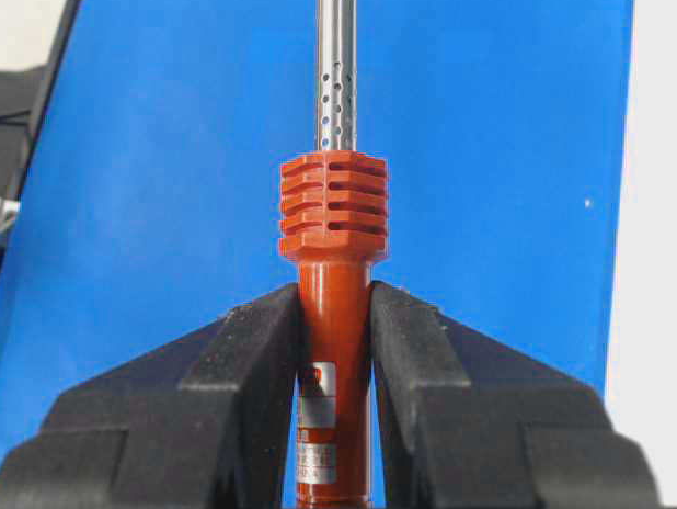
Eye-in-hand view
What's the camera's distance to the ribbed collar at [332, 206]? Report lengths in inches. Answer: 5.9 in
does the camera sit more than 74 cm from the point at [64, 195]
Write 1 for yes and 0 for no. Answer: 0
